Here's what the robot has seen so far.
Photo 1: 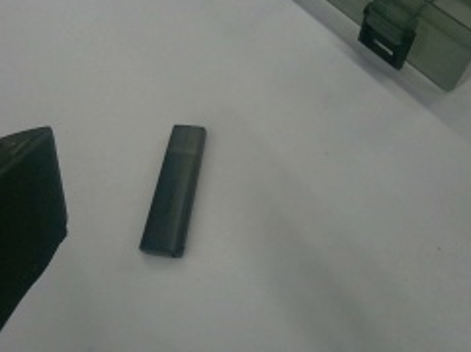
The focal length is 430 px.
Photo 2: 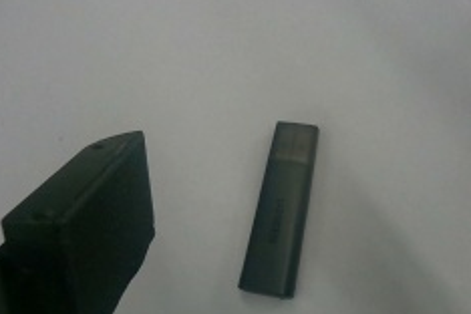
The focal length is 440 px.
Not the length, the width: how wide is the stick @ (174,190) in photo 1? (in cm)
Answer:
1.7 cm
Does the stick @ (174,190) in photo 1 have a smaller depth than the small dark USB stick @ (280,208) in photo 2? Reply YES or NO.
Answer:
NO
